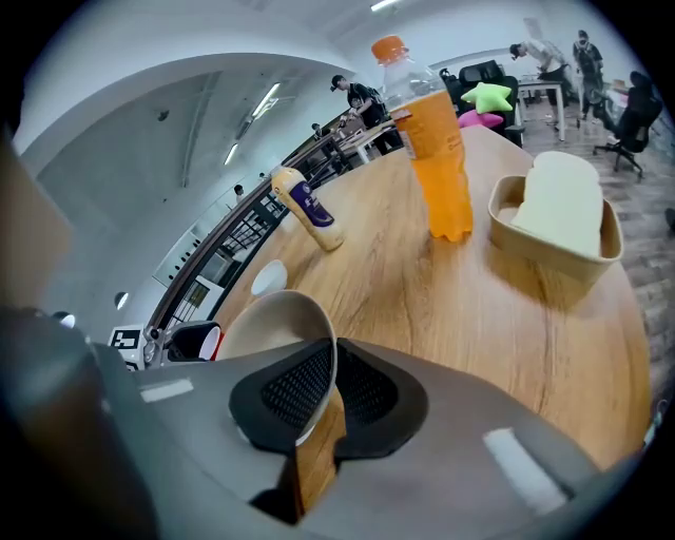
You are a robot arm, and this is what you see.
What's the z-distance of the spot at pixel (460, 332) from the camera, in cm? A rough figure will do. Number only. 13
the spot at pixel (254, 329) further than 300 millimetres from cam No
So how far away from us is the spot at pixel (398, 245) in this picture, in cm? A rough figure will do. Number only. 26
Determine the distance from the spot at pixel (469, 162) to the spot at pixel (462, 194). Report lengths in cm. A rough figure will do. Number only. 26
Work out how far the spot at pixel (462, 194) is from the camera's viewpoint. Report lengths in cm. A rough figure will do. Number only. 15
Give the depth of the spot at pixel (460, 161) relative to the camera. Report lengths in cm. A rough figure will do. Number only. 12
